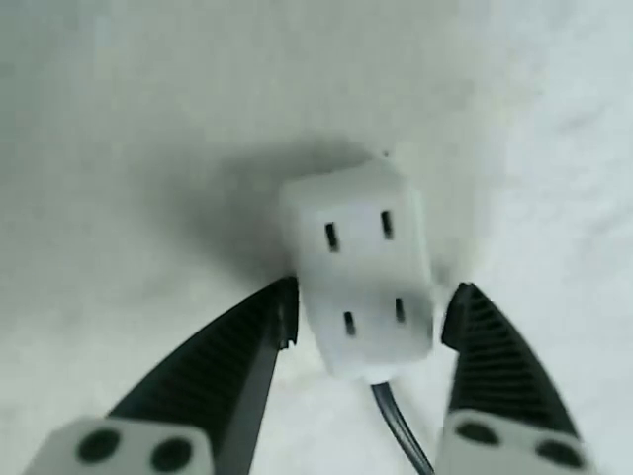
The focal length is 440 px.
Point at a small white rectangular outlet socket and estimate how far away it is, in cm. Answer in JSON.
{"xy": [354, 220], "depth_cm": 10.2}
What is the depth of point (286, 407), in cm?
13.7
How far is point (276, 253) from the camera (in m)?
0.12
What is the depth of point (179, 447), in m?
0.07
